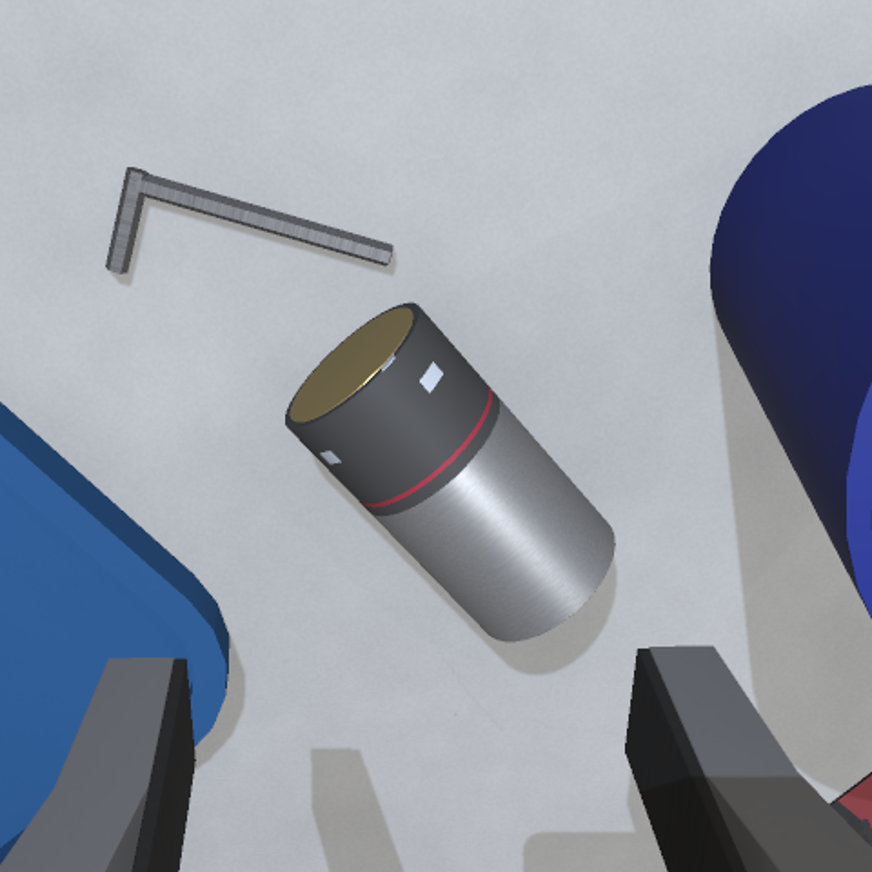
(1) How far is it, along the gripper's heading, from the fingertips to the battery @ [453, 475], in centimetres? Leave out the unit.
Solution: 5.2
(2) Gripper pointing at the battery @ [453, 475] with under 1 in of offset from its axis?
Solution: yes
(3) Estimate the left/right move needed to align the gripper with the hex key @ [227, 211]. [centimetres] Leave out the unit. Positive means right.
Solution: -2.9
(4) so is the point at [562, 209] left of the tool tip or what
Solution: no
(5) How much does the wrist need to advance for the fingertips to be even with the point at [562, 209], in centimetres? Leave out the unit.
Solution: 8.6
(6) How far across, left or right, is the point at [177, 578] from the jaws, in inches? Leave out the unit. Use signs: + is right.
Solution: -1.7
